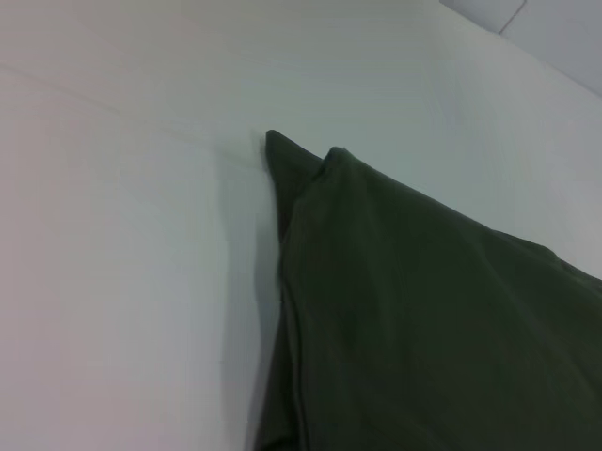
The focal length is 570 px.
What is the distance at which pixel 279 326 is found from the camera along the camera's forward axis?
0.248 metres

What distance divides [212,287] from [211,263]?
0.013 meters

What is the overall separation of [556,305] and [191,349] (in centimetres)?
27.0

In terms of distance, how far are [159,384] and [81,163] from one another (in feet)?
0.358

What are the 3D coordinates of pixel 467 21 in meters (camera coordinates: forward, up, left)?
(0.843, 0.304, -0.251)

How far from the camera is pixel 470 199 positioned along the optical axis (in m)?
0.434

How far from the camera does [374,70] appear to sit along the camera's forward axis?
514mm

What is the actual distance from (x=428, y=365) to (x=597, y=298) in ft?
0.683

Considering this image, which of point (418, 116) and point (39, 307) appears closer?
point (39, 307)

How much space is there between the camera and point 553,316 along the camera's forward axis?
0.375 meters

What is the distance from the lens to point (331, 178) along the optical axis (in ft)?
1.135

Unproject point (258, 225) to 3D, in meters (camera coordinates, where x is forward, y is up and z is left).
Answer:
(0.286, 0.001, 0.018)

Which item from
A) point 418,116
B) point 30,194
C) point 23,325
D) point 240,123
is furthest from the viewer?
point 418,116

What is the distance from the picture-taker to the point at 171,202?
26.6cm

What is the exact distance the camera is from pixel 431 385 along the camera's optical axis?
0.880 feet

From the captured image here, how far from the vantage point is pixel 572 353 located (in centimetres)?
35.4

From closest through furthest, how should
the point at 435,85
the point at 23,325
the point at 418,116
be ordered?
the point at 23,325, the point at 418,116, the point at 435,85

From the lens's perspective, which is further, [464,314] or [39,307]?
[464,314]

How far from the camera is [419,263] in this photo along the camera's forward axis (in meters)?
0.335

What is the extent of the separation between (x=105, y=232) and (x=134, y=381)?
0.067 meters

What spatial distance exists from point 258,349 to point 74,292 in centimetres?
7.4

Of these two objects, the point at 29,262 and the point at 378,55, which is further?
the point at 378,55

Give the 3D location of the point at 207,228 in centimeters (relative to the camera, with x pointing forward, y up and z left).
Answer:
(26.6, 0.0, 4.1)
